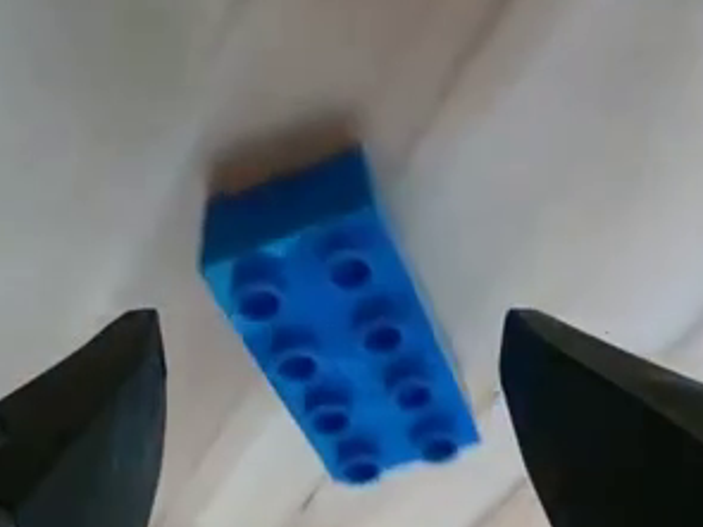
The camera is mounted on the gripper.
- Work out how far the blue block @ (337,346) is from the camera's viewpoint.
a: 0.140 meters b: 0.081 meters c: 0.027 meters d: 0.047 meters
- a
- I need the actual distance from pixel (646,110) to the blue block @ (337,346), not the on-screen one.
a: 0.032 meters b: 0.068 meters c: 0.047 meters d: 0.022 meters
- b
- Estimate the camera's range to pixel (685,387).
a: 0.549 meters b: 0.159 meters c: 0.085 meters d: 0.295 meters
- c
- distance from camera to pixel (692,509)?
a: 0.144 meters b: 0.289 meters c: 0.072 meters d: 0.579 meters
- c
